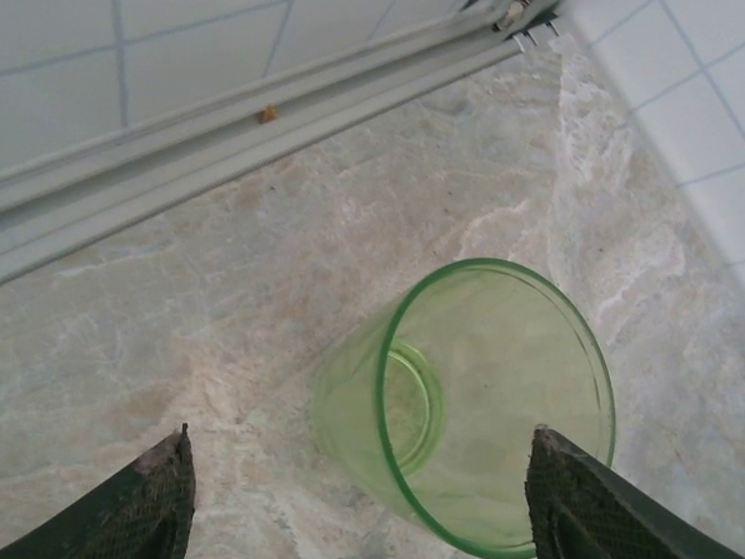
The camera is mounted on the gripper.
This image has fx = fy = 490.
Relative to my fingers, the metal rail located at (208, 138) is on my left.
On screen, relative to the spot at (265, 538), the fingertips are higher.
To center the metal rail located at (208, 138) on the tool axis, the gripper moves 8.5 cm left and 2.3 cm up.
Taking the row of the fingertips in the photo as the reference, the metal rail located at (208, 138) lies above it.
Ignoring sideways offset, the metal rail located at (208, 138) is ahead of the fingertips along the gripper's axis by 21.1 cm.
